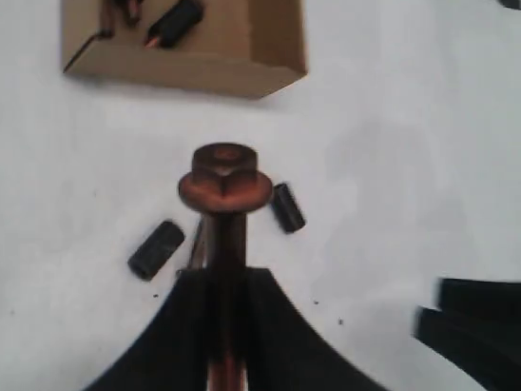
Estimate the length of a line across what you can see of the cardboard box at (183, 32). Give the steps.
Physical size ≈ 15.5 cm
Opposite edges: (62, 32), (303, 32)
Size in the image = 303 - 62 = 241 px
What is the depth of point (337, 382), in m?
0.07
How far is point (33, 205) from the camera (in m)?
0.25
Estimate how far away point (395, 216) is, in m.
0.44
